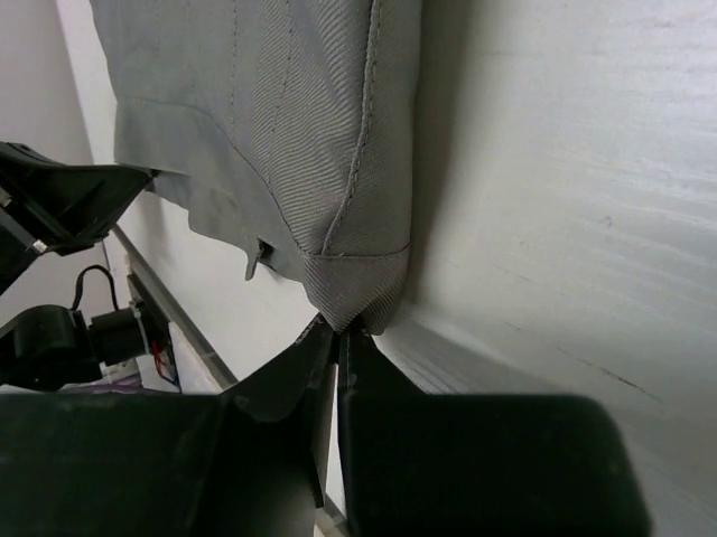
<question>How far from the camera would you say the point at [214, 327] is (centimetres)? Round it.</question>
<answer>35 cm.</answer>
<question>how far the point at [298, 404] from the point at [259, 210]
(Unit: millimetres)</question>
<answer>131 mm.</answer>
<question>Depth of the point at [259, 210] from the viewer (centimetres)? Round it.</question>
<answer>19 cm.</answer>
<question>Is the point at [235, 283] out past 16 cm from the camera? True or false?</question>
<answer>True.</answer>
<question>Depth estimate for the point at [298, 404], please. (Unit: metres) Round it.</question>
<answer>0.07 m.</answer>
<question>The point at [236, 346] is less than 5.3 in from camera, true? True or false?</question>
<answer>False.</answer>
